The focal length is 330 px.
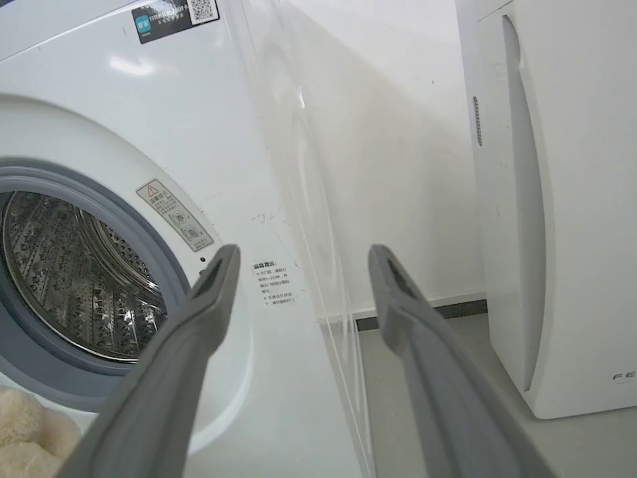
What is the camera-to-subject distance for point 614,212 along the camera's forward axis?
0.428m

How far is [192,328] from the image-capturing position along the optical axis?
76 millimetres

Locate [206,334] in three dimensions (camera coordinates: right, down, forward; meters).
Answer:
(-0.028, 0.024, 0.079)

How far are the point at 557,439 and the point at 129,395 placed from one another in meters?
0.746

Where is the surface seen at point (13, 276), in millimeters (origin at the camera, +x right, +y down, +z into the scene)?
(-452, 56, 445)

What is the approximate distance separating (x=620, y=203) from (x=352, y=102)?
1.654 ft

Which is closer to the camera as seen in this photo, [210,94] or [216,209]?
[210,94]

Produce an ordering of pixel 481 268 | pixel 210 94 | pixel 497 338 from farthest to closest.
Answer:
pixel 481 268 → pixel 497 338 → pixel 210 94

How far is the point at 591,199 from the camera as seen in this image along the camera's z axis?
425 mm

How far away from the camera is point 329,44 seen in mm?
688

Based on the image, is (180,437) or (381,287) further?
(381,287)

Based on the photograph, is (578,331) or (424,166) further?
(424,166)

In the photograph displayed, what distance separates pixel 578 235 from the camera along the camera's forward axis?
17.40 inches

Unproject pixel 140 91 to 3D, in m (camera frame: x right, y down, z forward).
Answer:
(-0.144, -0.119, 0.252)

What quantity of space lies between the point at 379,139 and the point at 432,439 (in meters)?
0.747

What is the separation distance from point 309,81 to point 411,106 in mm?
230

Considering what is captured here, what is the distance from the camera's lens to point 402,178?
0.783 metres

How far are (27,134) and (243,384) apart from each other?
33.9 centimetres

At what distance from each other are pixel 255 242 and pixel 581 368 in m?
0.571

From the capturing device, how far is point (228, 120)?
0.844 feet

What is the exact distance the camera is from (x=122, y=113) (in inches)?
10.20

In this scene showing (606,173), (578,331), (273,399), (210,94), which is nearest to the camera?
(210,94)

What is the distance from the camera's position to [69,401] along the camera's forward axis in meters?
0.416
